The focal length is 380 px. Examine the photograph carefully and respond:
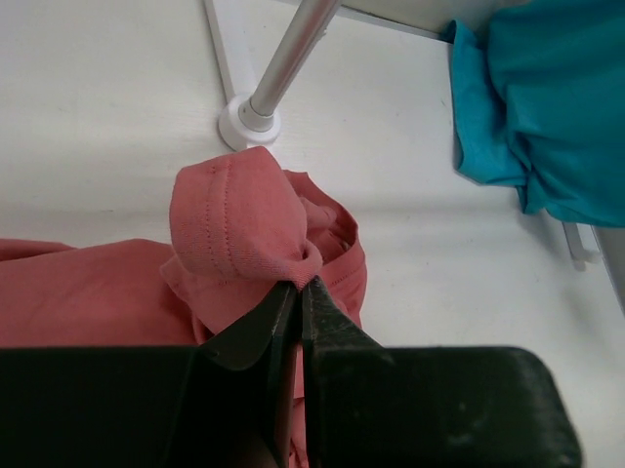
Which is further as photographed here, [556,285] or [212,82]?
[556,285]

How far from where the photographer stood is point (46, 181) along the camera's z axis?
0.303m

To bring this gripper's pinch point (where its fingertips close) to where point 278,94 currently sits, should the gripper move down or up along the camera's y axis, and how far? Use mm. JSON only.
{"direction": "up", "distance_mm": 142}

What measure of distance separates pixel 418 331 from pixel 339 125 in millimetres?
254

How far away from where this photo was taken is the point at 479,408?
31mm

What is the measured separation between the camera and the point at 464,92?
0.572 meters

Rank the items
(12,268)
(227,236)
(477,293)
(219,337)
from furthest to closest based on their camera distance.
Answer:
(477,293) → (12,268) → (227,236) → (219,337)

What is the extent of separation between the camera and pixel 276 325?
0.093 m

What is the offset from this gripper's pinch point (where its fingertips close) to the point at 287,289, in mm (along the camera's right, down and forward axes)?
(-3, 0, -26)

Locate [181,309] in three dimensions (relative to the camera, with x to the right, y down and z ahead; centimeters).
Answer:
(-10.7, 5.6, 30.4)

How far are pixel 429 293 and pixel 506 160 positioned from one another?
25.1 centimetres

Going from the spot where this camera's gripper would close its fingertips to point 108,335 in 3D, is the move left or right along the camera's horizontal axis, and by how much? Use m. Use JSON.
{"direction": "left", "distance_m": 0.147}

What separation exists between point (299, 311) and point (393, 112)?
17.21 inches

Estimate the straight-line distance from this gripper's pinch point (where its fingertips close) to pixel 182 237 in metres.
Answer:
0.047

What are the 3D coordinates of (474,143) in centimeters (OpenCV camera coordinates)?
(22.3, -13.4, 53.3)

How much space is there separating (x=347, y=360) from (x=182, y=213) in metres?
0.121

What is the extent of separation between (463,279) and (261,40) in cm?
37.2

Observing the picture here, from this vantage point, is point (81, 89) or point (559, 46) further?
point (559, 46)

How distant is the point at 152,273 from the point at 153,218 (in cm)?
5.3

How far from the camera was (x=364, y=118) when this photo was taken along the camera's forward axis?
0.473m

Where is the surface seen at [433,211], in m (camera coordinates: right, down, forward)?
(0.147, -0.036, 0.478)

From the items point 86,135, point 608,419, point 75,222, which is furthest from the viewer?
point 608,419

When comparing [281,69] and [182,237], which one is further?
[281,69]

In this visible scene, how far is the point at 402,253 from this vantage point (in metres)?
0.438

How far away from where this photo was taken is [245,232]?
0.136m

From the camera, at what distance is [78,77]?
33.8 centimetres

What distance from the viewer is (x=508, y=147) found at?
0.552 meters
